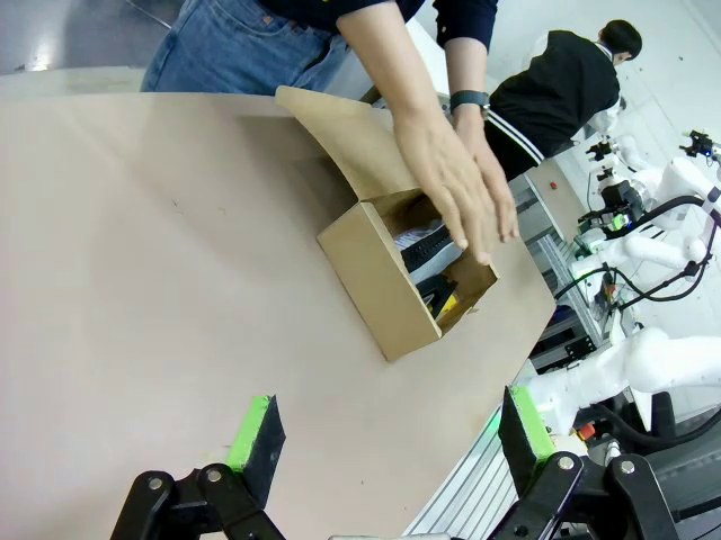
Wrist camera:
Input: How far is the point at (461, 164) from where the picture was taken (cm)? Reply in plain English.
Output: The estimated depth of the point at (461, 164) from the camera is 42.7 cm.
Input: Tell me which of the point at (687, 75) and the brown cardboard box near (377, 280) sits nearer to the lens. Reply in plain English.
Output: Of the point at (687, 75) and the brown cardboard box near (377, 280), the shallower in depth is the brown cardboard box near (377, 280).
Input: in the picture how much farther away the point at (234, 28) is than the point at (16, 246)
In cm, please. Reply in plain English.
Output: The front-to-back separation from the point at (16, 246) back to the point at (234, 28) is 25.9 cm.
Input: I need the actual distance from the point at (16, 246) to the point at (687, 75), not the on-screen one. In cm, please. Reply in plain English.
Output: Taking depth into account, the point at (16, 246) and the point at (687, 75) are 365.0 cm apart.
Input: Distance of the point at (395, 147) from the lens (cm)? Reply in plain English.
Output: From the lens, the point at (395, 147) is about 60.3 cm away.
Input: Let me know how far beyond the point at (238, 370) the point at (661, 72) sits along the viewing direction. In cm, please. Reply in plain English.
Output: How much farther the point at (661, 72) is than the point at (238, 370) from the camera: 186.7 cm.
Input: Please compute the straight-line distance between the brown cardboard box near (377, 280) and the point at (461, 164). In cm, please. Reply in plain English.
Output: The 3D distance between the brown cardboard box near (377, 280) and the point at (461, 164) comes to 16.3 cm.
